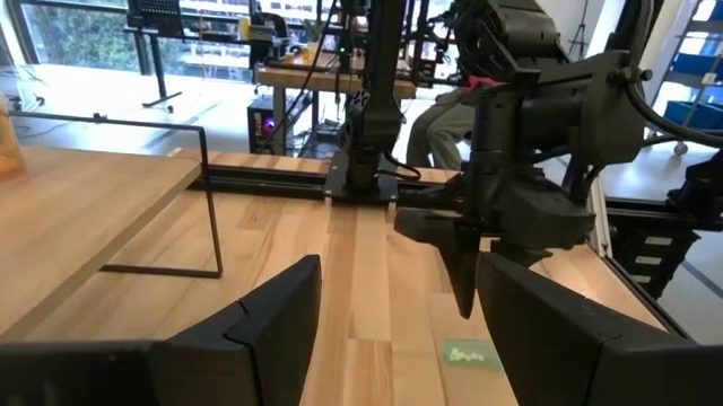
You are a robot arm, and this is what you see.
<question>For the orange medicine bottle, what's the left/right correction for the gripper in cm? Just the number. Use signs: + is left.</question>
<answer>+30</answer>
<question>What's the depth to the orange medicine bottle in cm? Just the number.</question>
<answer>30</answer>
